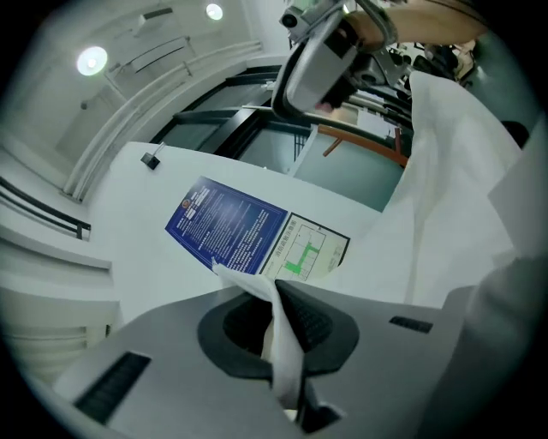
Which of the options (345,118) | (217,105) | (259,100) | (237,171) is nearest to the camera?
(237,171)

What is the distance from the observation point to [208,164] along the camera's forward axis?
58.3 cm

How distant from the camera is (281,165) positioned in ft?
3.360

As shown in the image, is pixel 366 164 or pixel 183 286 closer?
pixel 183 286

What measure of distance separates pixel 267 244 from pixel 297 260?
104 millimetres

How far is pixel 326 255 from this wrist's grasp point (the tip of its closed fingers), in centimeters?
30.9

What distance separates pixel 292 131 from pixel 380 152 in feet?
3.569

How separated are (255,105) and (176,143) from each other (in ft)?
4.527

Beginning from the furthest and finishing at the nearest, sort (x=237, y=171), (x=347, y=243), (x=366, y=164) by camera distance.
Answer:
(x=366, y=164) → (x=237, y=171) → (x=347, y=243)

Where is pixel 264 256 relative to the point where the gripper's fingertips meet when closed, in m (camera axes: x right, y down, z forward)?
(-0.035, 0.066, 0.282)

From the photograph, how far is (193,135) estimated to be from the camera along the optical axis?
158.8cm

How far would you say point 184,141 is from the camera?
1570 millimetres

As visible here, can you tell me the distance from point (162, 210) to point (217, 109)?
5.510ft

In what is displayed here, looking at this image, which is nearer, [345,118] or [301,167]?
[301,167]

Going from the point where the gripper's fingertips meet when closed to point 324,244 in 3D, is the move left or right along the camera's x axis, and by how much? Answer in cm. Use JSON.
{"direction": "right", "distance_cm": 15.3}

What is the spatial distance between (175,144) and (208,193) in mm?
1969

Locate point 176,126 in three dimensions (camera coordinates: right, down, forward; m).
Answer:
(-1.885, -1.806, 1.880)

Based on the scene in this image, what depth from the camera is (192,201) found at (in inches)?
19.99

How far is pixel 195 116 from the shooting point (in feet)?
5.161

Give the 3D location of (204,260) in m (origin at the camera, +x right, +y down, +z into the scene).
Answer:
(-0.240, 0.147, 0.413)

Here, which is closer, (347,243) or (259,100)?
(347,243)

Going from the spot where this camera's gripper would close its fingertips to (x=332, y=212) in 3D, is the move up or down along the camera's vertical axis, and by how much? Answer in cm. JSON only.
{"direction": "up", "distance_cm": 7.4}

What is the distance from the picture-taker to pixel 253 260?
1.288 feet

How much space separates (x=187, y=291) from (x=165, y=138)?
279.8cm

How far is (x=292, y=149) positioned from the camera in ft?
3.537

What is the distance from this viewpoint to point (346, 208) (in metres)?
0.414

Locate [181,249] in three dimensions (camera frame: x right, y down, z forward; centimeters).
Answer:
(-35.9, 12.4, 44.0)
